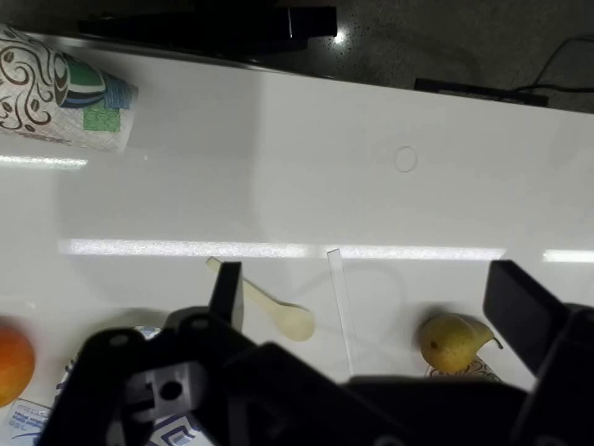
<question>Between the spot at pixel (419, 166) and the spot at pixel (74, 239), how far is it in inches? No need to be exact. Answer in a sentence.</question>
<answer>A string stretched from the spot at pixel (74, 239) to the spot at pixel (419, 166) would measure 14 inches.</answer>
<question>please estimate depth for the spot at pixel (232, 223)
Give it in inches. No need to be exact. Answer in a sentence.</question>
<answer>From where the picture was taken, the spot at pixel (232, 223) is about 18 inches away.</answer>
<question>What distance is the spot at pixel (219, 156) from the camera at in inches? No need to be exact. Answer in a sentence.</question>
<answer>Looking through the camera, the spot at pixel (219, 156) is about 17 inches away.</answer>
